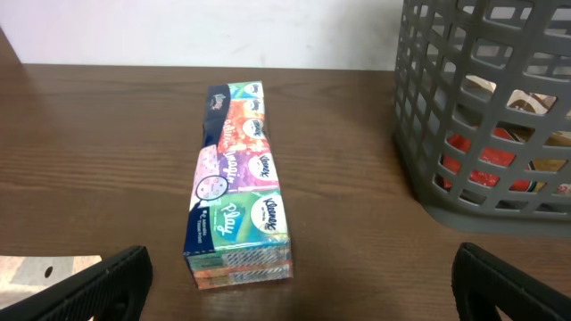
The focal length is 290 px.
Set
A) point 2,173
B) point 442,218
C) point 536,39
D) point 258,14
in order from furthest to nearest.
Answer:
point 258,14 → point 2,173 → point 442,218 → point 536,39

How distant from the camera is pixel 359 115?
0.44m

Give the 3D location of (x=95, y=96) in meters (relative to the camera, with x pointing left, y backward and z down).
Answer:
(0.320, -0.479, -0.107)

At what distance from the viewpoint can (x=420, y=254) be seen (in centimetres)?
25.2

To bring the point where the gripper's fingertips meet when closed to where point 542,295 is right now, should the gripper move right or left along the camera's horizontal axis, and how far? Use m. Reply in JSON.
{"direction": "right", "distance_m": 0.055}

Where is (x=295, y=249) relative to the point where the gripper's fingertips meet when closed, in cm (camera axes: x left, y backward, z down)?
(-0.8, -16.1, 4.4)

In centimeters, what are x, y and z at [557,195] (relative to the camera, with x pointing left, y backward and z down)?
(-20.8, -22.1, 2.7)

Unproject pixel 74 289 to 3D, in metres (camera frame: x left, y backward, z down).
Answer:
(0.050, -0.067, 0.030)

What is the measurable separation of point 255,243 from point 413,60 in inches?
9.48

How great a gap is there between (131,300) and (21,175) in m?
0.35

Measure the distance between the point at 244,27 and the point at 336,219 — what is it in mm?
417

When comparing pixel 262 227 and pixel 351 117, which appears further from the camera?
pixel 351 117

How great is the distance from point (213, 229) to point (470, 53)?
0.683 feet

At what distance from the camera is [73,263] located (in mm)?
210

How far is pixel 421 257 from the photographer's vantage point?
0.823 feet

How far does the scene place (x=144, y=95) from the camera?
19.05 inches

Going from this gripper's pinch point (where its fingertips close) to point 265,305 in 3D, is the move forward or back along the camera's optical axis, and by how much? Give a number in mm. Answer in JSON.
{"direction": "forward", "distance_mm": 123}

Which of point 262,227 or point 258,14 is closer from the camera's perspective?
point 262,227

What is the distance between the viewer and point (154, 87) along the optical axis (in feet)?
1.67

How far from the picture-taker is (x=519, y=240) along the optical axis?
0.863ft

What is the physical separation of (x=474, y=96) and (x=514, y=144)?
41 millimetres

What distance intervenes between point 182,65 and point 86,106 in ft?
0.66

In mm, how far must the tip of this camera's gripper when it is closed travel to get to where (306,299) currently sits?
146

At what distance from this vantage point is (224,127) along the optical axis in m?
0.30

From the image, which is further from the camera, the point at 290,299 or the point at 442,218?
the point at 442,218

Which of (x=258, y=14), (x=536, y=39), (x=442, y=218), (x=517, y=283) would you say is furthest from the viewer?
(x=258, y=14)

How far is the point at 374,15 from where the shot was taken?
515mm
